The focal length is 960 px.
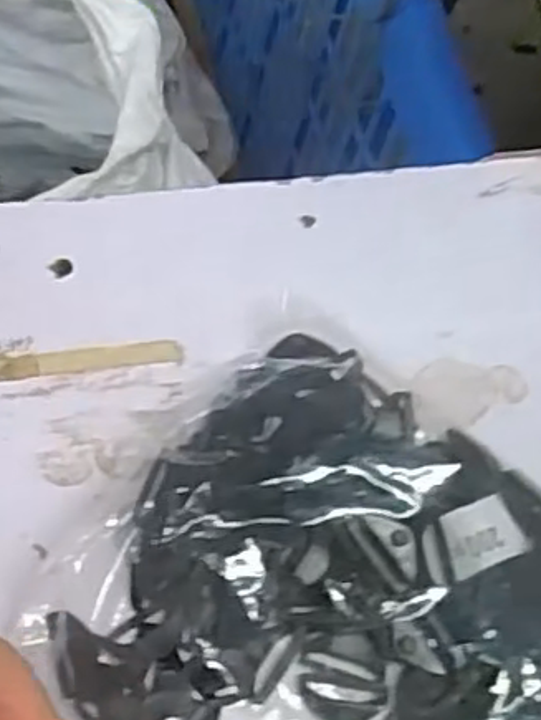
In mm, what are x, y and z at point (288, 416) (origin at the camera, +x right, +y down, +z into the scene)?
(6, 22, 368)

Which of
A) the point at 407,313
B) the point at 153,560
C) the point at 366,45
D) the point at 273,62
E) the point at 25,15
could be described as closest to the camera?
the point at 153,560

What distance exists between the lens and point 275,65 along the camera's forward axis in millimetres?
1008

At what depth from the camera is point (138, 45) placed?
60.3 centimetres

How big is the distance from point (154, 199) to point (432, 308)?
0.402 ft

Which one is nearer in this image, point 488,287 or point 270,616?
point 270,616

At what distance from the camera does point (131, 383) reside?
37.2cm

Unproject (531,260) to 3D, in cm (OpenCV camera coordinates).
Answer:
(10.6, -3.9, 42.7)

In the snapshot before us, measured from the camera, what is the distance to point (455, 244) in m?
0.426

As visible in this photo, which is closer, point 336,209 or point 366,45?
point 336,209

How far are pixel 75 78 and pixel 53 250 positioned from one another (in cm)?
36.3

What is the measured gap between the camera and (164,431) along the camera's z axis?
35.9cm

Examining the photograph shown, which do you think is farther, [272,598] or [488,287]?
[488,287]

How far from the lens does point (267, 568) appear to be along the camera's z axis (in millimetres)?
332

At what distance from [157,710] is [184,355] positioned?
0.137 m

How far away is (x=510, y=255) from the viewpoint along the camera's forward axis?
0.427 m

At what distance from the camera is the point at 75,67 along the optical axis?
2.308ft

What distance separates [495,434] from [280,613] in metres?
0.116

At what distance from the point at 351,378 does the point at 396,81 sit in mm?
461

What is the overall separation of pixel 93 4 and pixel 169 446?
0.339 metres

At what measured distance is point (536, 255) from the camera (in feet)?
1.405

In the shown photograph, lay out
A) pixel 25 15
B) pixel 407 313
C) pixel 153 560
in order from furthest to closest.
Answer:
1. pixel 25 15
2. pixel 407 313
3. pixel 153 560

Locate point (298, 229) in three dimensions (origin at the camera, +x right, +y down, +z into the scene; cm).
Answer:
(1.0, -5.3, 41.6)
